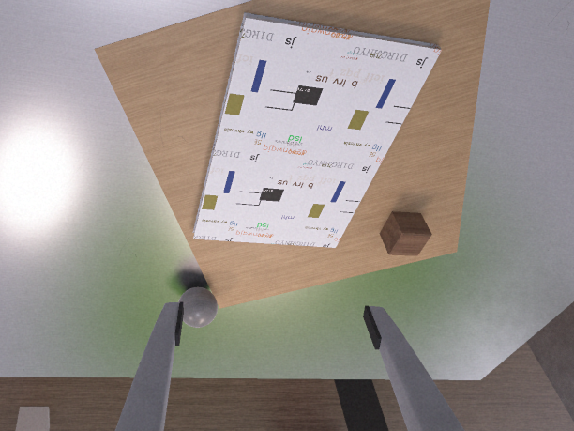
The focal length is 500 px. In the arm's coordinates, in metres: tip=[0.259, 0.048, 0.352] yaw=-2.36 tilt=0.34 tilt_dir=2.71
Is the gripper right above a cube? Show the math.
Cube: at (405, 234)
Spot straight below the gripper: (210, 3)
Gap right in the image ~ 0.207 m
Gap up in the image ~ -0.236 m
Image right, in the arm's axes = (cos(yaw), sin(yaw)) = (cos(-2.36), sin(-2.36)) = (-0.710, -0.704)
Image up, in the arm's axes = (-sin(yaw), cos(yaw)) = (0.704, -0.710)
Move = gap right * image right + gap up * image up = 0.207 * (-0.710, -0.704) + (-0.236) * (0.704, -0.710) = (-0.313, 0.022) m
Target = tip + move = (0.259, 0.048) + (-0.313, 0.022) = (-0.054, 0.070) m
Distance to move = sqrt((-0.313)**2 + 0.022**2) = 0.314 m
Lined up (within 0.02 m)? 0.314 >= 0.02, so no
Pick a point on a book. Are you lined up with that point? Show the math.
Book: at (305, 129)
Spot straight below the gripper: (210, 3)
Gap right in the image ~ 0.086 m
Gap up in the image ~ -0.111 m
Image right, in the arm's axes = (cos(yaw), sin(yaw)) = (cos(-2.36), sin(-2.36)) = (-0.710, -0.704)
Image up, in the arm's axes = (-sin(yaw), cos(yaw)) = (0.704, -0.710)
Move = gap right * image right + gap up * image up = 0.086 * (-0.710, -0.704) + (-0.111) * (0.704, -0.710) = (-0.139, 0.018) m
Target = tip + move = (0.259, 0.048) + (-0.139, 0.018) = (0.120, 0.066) m
Distance to move = sqrt((-0.139)**2 + 0.018**2) = 0.140 m
Lined up (within 0.02 m)? 0.140 >= 0.02, so no
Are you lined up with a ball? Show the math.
Ball: at (199, 307)
Spot straight below the gripper: (210, 3)
Gap right in the image ~ -0.017 m
Gap up in the image ~ -0.337 m
Image right, in the arm's axes = (cos(yaw), sin(yaw)) = (cos(-2.36), sin(-2.36)) = (-0.710, -0.704)
Image up, in the arm's axes = (-sin(yaw), cos(yaw)) = (0.704, -0.710)
Move = gap right * image right + gap up * image up = -0.017 * (-0.710, -0.704) + (-0.337) * (0.704, -0.710) = (-0.225, 0.251) m
Target = tip + move = (0.259, 0.048) + (-0.225, 0.251) = (0.034, 0.299) m
Distance to move = sqrt((-0.225)**2 + 0.251**2) = 0.337 m
Lined up (within 0.02 m)? 0.337 >= 0.02, so no
